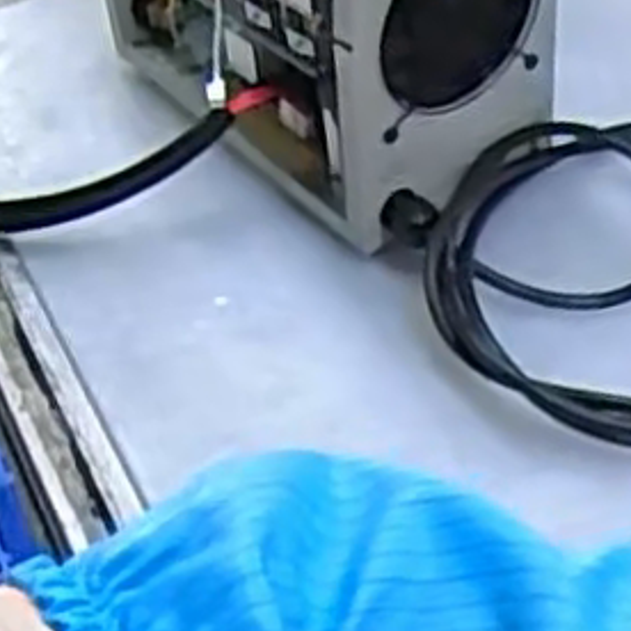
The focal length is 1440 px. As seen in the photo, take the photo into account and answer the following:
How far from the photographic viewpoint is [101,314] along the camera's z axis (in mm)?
867

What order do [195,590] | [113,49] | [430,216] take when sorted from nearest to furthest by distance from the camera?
[195,590]
[430,216]
[113,49]

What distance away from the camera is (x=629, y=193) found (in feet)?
2.86

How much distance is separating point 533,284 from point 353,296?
10.6cm

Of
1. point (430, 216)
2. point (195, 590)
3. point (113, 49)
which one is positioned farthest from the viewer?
point (113, 49)

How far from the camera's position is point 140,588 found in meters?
0.28

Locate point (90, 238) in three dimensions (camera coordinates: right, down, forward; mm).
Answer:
(-139, -48, 899)

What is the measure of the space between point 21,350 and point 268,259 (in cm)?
15.2

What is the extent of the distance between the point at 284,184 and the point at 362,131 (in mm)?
102

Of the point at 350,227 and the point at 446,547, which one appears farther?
the point at 350,227

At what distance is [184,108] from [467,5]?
26.2cm

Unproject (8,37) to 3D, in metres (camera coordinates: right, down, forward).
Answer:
(-0.231, -0.208, 1.073)

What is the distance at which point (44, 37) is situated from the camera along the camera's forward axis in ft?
3.50

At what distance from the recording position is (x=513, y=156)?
0.86 m

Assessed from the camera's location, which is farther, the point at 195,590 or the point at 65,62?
the point at 65,62

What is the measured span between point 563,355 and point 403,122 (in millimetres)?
155

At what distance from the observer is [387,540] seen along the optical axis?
0.970 feet

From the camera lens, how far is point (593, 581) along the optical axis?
0.964 ft

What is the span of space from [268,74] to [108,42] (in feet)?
0.68

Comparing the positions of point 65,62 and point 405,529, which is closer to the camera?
point 405,529

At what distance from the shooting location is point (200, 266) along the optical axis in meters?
0.88

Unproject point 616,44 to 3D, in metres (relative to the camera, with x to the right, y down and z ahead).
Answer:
(0.217, -0.195, 1.020)

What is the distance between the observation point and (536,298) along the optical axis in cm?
80.7
